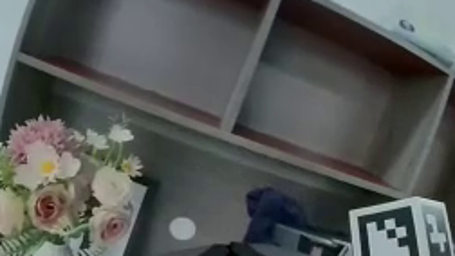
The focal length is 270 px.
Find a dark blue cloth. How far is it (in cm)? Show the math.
Pixel: (269, 208)
Endpoints: (250, 215), (306, 215)
Size in the image = 306 − 250 = 56 px
True size ≈ 7.5 cm
Distance from the camera = focal length × true size / size in the image = 270 × 7.5 / 56 = 36.2 cm
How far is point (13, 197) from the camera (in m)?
0.186
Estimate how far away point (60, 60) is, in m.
0.387
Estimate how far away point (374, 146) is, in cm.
49.1
